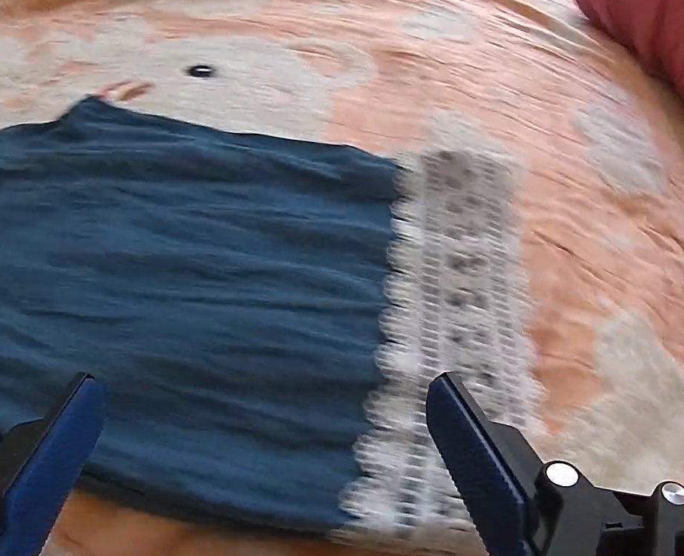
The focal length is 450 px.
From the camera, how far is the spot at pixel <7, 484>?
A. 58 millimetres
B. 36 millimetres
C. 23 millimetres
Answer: A
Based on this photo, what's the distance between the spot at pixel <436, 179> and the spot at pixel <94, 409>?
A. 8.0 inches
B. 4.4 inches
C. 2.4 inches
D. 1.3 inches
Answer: A
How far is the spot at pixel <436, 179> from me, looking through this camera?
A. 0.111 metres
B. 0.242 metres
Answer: B
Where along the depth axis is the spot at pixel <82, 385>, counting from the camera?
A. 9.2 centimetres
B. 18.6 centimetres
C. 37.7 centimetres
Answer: A
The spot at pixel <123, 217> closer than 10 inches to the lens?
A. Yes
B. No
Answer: A
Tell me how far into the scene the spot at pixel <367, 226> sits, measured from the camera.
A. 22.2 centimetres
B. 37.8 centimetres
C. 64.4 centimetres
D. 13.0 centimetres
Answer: A
